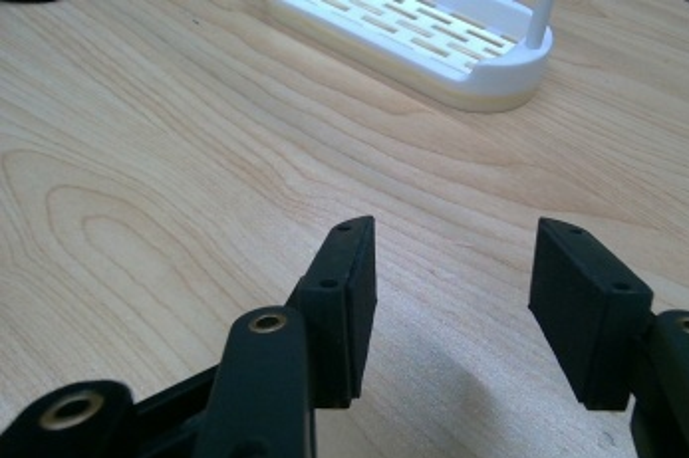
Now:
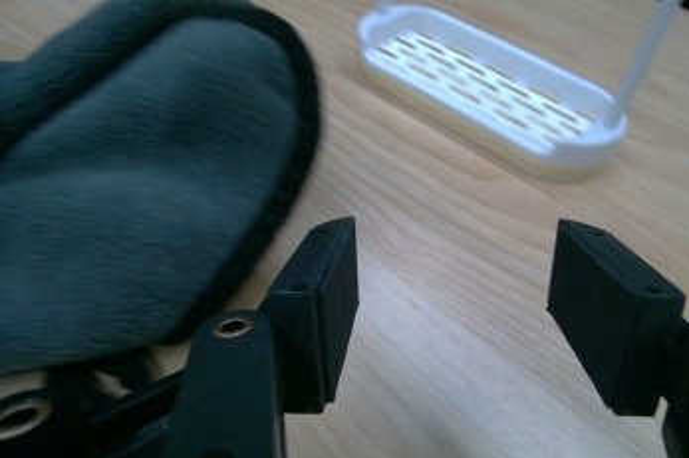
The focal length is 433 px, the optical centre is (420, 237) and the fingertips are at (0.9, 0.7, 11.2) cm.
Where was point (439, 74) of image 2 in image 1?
[353, 5]
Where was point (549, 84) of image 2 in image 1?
[474, 10]
